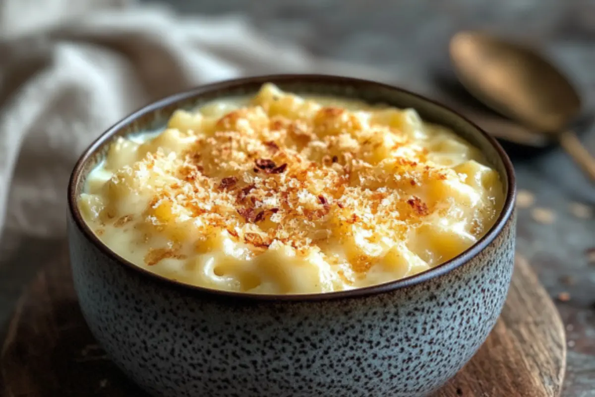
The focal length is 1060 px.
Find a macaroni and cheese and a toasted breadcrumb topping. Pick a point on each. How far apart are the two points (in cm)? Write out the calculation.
Macaroni and cheese: pixel (292, 194), depth ≈ 33.7 cm
Toasted breadcrumb topping: pixel (292, 181), depth ≈ 34.2 cm
Gap in the image plane ≈ 0.4 cm
Depth gap = 34.2 - 33.7 = 0.5 cm
Total distance = √(gap in the image plane² + depth gap²) = √(0.4² + 0.5²) = 0.6 cm
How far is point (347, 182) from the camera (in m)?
0.35
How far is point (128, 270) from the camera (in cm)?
29.6
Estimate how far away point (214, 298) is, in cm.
28.7
